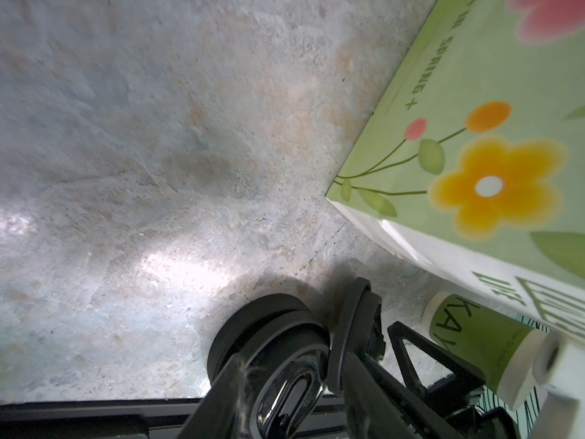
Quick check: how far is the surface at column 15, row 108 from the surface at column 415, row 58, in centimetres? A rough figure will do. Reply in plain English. Roughly 22 cm.
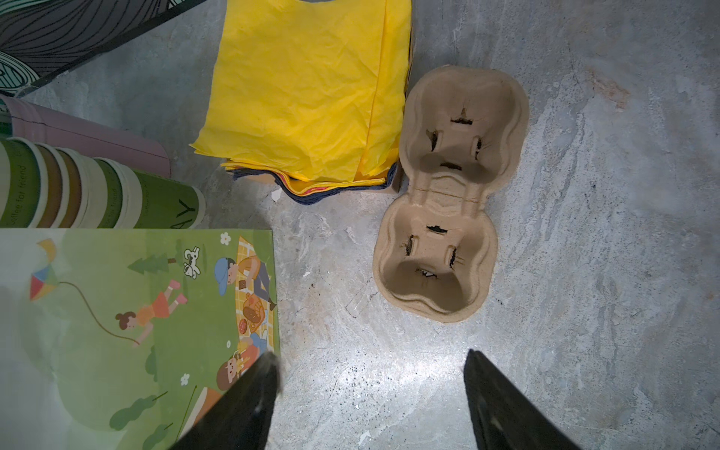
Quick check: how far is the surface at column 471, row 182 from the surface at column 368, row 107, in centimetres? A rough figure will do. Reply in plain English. Roughly 14 cm.
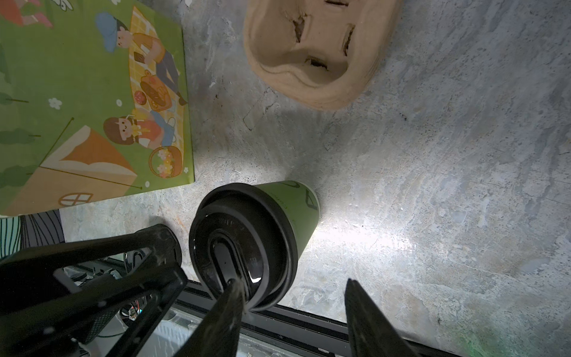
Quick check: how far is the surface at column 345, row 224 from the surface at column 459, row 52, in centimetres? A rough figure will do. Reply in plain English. Roughly 18 cm.
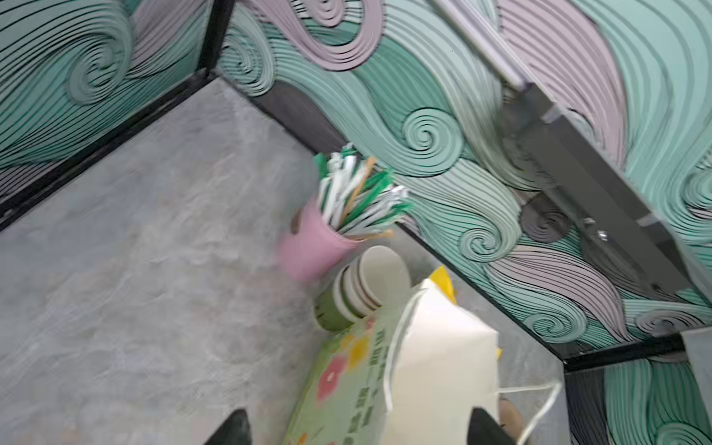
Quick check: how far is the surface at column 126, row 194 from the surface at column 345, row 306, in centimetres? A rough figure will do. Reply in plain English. Roughly 36 cm.
